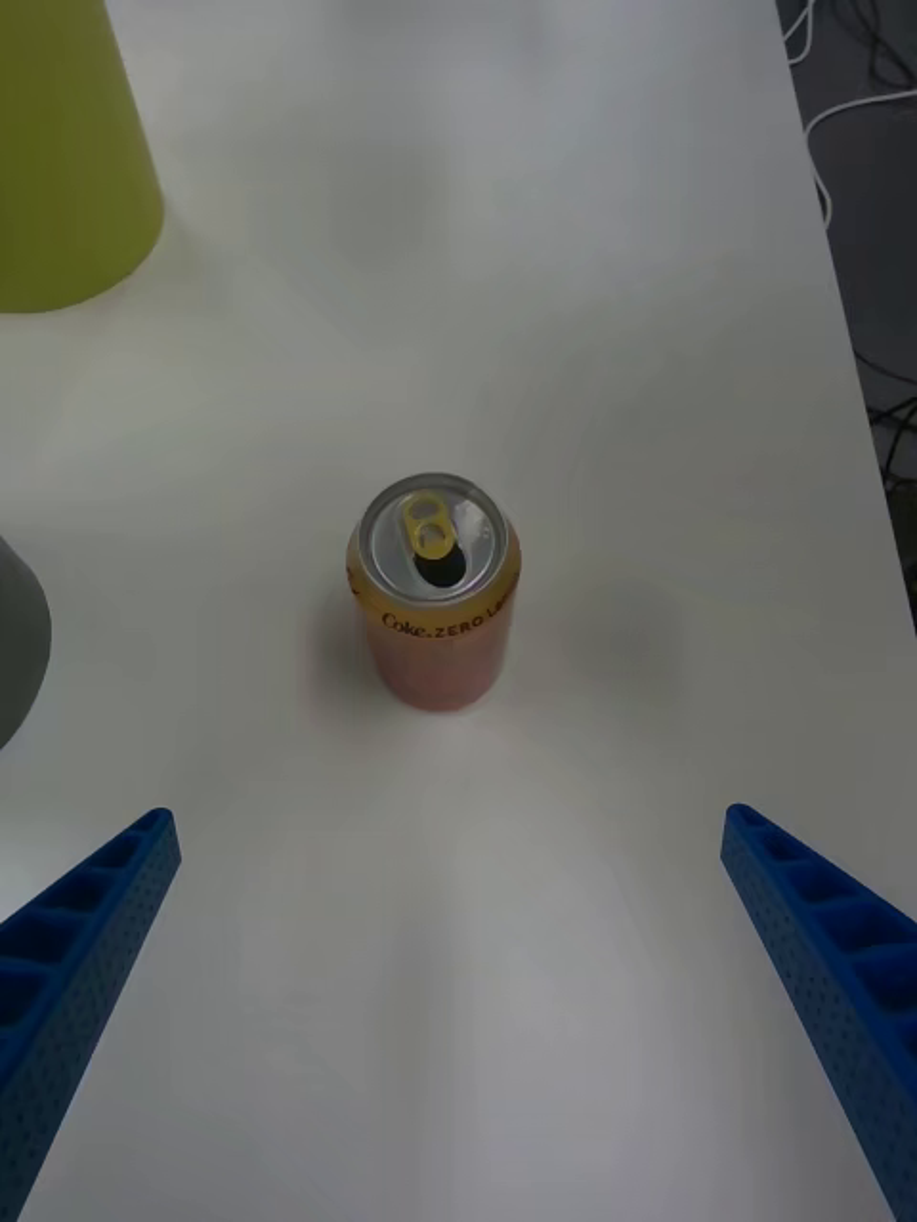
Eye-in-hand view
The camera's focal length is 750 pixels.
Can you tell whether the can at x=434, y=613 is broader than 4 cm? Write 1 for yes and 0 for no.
1
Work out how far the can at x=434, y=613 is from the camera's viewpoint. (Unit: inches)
It's roughly 10.4 in from the lens.
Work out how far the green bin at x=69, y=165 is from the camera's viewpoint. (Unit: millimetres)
Around 416 mm.
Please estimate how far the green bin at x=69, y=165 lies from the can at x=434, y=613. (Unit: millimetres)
Close to 361 mm.
